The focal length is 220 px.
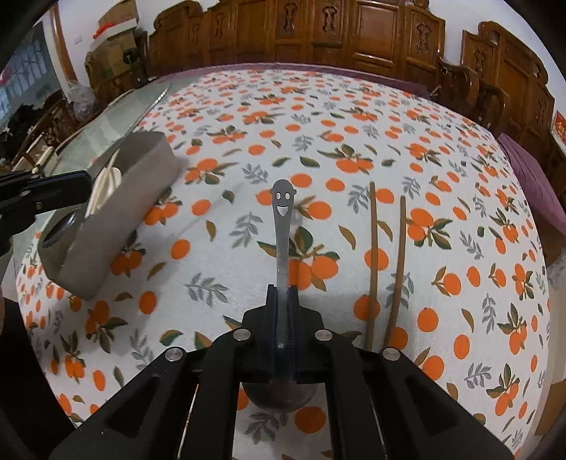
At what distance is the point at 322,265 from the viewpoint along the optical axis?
16.7 centimetres

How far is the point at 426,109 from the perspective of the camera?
33.2 cm

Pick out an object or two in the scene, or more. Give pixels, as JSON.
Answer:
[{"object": "bare glass strip", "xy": [117, 117]}]

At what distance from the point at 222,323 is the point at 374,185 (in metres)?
0.192

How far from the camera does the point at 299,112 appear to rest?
30.4 cm

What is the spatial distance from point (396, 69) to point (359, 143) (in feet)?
3.161

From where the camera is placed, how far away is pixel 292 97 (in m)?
0.343

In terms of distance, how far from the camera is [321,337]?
0.253 feet

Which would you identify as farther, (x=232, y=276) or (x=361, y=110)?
(x=361, y=110)

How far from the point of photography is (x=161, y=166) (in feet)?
0.682

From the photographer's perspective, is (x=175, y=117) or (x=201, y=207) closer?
(x=201, y=207)

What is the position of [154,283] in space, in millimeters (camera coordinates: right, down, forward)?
(-113, 39, 166)

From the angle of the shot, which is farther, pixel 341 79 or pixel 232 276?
pixel 341 79

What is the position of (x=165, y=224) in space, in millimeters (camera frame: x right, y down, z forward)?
(-119, -15, 201)

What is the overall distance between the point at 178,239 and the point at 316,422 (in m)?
0.191

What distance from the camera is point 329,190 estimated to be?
0.208m

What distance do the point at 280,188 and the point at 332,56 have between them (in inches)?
44.54

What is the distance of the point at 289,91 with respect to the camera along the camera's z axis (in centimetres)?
36.2
